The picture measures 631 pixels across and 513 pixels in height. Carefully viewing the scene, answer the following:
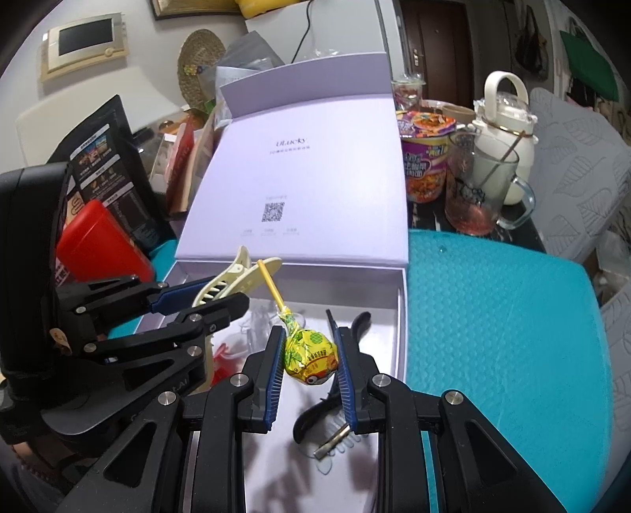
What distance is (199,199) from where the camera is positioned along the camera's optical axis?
243 millimetres

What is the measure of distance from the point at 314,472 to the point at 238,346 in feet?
0.423

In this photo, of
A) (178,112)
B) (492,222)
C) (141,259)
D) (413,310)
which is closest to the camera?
(413,310)

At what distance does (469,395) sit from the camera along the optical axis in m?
0.136

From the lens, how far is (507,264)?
0.623ft

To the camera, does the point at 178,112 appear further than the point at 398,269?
Yes

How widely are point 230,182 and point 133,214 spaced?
185mm

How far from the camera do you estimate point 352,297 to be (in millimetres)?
198

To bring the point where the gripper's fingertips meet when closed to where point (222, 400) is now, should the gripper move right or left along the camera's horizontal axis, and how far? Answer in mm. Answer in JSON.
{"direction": "left", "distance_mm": 28}

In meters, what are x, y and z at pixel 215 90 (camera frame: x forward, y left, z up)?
(0.368, 0.193, 0.365)

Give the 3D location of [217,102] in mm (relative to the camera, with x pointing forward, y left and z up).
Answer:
(368, 182, 326)

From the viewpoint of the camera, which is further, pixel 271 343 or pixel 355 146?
pixel 355 146

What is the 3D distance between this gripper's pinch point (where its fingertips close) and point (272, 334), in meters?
0.031

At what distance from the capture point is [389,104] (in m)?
0.216

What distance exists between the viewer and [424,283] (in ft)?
0.677

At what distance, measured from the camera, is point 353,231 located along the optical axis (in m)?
0.178

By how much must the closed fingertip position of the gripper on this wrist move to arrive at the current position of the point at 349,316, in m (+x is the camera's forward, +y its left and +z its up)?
(0.076, -0.032, -0.004)

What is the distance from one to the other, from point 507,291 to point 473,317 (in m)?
0.051

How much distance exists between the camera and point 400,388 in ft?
0.229

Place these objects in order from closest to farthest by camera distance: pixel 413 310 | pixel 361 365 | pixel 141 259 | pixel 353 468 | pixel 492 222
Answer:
pixel 361 365
pixel 353 468
pixel 413 310
pixel 492 222
pixel 141 259

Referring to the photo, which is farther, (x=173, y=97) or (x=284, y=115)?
(x=173, y=97)

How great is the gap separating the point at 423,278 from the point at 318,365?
0.507ft

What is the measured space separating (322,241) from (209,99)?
490 mm

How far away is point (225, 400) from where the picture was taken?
6.4 centimetres

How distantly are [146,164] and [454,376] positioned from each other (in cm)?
52.6

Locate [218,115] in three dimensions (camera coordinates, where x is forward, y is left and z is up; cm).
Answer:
(29.3, 13.8, 23.0)

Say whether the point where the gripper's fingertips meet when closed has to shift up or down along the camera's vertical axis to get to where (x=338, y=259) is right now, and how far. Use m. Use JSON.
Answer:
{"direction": "up", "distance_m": 0.043}
